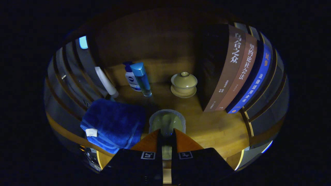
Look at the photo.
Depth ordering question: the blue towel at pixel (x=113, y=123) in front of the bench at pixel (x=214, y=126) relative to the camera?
Yes.
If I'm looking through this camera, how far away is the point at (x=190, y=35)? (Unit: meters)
0.181 m.
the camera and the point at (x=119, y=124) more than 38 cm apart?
No.
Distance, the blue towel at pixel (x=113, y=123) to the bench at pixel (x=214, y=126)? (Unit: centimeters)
26.6 cm.
